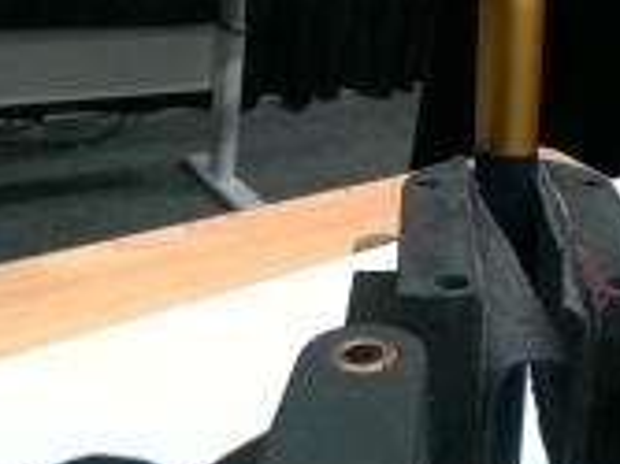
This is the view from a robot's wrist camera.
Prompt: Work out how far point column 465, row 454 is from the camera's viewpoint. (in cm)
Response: 8.0cm

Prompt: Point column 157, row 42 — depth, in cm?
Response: 173.4cm

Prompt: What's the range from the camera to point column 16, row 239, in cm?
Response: 170.4cm

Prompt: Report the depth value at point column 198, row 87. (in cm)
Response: 184.0cm

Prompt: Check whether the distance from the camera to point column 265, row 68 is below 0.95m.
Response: nope

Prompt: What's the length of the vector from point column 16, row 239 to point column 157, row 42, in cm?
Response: 48.9cm

